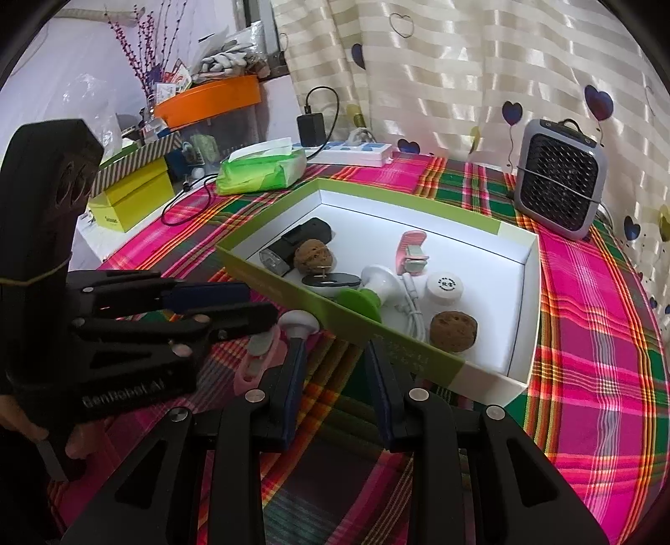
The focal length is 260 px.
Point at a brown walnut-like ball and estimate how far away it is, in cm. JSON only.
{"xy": [452, 328], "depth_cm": 13.4}
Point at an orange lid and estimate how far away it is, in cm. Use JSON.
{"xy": [212, 99], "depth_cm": 38.7}
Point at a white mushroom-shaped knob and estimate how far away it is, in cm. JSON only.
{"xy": [298, 324], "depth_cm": 15.5}
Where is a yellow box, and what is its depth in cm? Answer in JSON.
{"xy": [138, 193], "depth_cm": 36.9}
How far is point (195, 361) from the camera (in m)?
0.084
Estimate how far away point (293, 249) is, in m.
0.213
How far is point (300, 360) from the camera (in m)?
0.102
